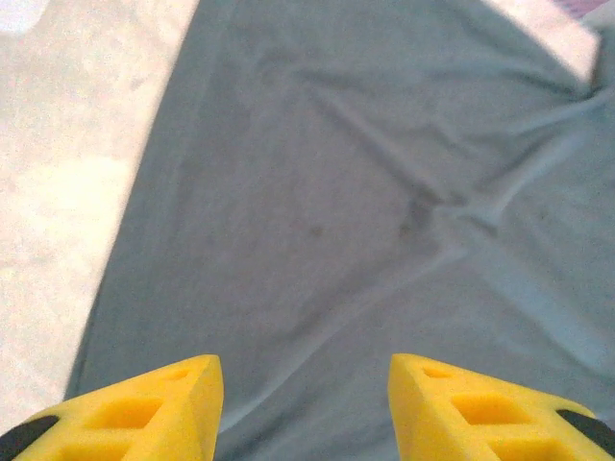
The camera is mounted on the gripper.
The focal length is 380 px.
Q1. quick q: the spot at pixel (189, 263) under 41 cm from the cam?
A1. Yes.

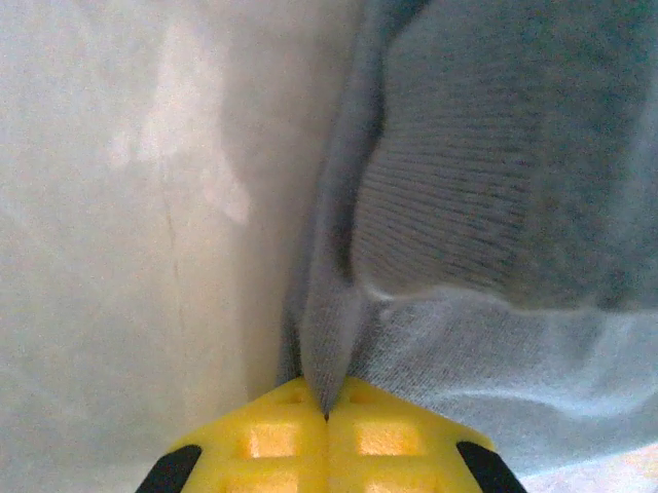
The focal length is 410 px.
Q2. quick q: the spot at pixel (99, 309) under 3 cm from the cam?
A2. No.

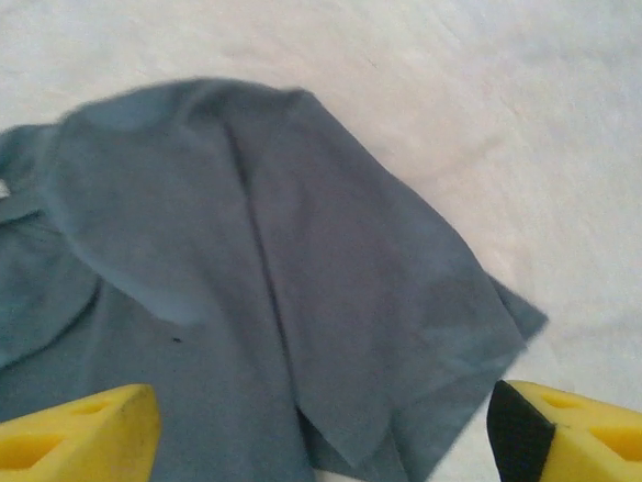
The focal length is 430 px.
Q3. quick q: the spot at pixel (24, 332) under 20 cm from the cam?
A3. No.

